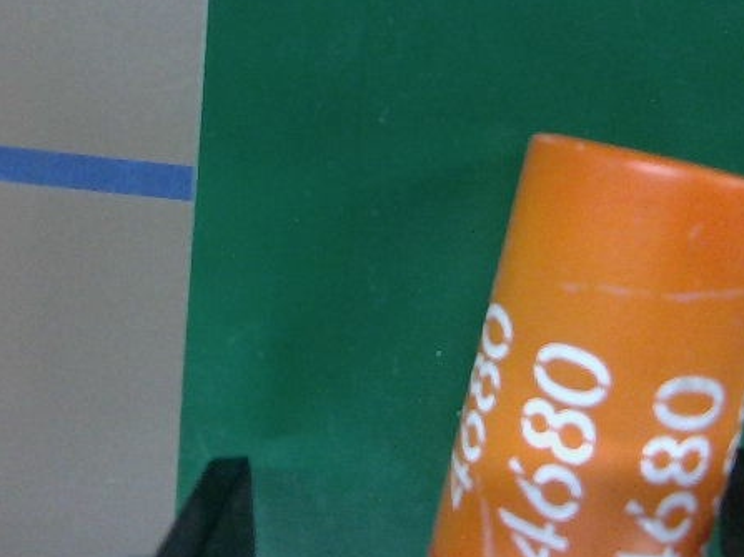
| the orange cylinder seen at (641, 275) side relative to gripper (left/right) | Right. |
